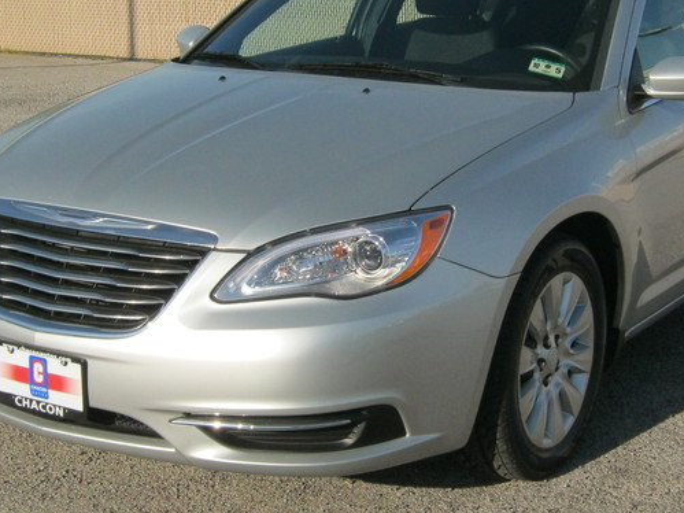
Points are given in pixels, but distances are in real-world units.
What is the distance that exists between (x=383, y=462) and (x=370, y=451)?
50 mm

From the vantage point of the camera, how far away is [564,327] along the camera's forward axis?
359cm

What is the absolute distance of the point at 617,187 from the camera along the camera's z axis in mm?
3711

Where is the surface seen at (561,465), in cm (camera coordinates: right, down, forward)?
(63, 59, 366)

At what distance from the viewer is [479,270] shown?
124 inches

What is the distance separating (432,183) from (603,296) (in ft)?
2.70

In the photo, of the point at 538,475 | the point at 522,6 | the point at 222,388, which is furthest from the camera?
the point at 522,6

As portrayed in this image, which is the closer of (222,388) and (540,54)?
(222,388)

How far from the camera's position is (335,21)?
15.0 feet

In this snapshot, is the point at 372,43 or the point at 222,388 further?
the point at 372,43

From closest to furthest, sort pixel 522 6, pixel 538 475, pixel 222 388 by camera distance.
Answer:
pixel 222 388 → pixel 538 475 → pixel 522 6

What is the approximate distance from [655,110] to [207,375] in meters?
1.85

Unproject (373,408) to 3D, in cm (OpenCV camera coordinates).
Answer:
(8, 36, 308)

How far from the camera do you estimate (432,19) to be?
436cm

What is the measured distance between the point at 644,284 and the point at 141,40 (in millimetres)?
12578

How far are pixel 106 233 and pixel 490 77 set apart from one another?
1438mm

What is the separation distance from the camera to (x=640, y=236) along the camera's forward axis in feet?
12.8

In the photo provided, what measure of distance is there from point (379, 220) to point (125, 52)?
43.9 feet

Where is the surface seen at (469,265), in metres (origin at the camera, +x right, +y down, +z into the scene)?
(0.32, 0.02, 3.14)

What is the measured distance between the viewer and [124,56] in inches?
627

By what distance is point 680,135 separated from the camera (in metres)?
4.13

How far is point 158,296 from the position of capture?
310 centimetres
